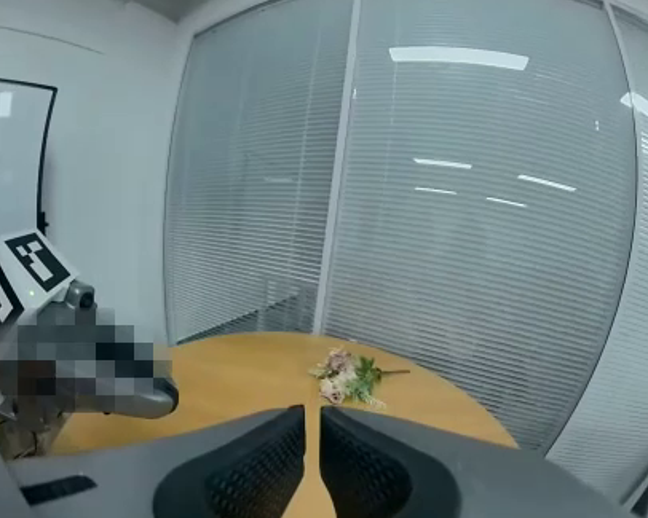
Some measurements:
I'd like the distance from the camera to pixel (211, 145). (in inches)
47.7 in

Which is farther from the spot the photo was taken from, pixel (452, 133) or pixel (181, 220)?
pixel (181, 220)

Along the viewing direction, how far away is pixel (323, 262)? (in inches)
38.1 in

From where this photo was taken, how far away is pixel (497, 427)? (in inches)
18.2 in

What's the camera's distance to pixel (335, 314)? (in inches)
38.3 in

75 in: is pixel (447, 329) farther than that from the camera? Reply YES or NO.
NO

